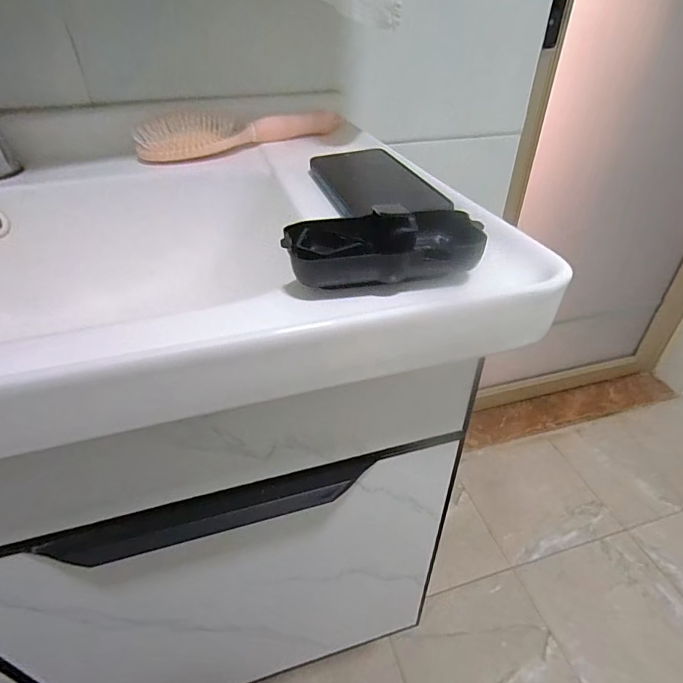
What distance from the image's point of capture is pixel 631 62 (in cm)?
92.1

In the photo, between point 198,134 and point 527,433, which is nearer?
point 198,134

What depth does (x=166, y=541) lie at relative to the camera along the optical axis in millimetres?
272

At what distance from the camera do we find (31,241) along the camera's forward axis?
0.462 meters

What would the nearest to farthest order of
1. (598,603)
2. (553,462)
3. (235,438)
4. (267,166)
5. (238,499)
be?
(235,438)
(238,499)
(267,166)
(598,603)
(553,462)

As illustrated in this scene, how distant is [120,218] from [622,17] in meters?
1.064

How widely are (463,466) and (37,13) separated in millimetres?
1098

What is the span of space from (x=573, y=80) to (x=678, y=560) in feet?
3.500

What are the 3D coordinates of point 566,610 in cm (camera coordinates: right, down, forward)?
(43.2, 51.7, 82.3)

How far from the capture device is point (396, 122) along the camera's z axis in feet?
1.922

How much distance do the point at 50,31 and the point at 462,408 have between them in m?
0.553

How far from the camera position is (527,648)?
774mm

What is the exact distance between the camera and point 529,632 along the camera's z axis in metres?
0.793

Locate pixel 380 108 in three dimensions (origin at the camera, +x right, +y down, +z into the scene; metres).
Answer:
(0.052, -0.310, 0.569)

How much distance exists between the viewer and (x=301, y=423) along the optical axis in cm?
26.0

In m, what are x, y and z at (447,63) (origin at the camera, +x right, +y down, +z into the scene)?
(0.141, -0.371, 0.571)

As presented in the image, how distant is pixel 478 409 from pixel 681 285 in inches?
23.96

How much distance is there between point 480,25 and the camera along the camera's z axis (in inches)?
21.97

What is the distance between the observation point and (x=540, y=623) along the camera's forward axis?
0.801 meters

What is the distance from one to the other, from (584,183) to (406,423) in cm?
106.2

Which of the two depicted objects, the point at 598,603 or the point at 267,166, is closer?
the point at 267,166

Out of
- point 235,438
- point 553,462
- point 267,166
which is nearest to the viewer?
point 235,438

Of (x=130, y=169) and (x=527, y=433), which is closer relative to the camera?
(x=130, y=169)
